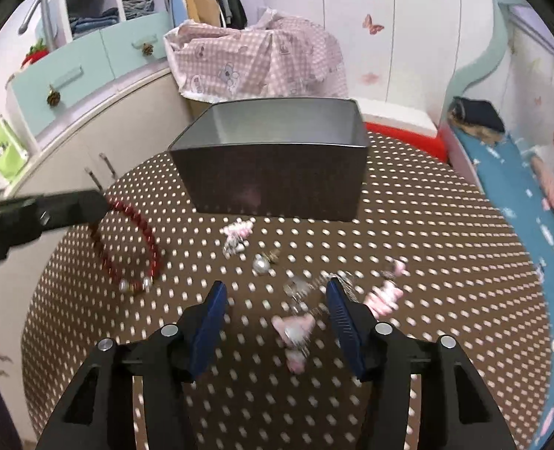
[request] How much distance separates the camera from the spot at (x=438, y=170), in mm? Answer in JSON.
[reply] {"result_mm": 210}
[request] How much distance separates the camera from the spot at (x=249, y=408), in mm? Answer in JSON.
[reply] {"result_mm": 97}
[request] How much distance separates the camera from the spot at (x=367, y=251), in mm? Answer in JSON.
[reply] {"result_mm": 157}
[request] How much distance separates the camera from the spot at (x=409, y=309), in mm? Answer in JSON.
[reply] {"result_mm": 124}
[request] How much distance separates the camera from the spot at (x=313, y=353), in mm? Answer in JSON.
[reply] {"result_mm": 116}
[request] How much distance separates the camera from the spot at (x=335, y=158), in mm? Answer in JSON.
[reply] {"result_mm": 136}
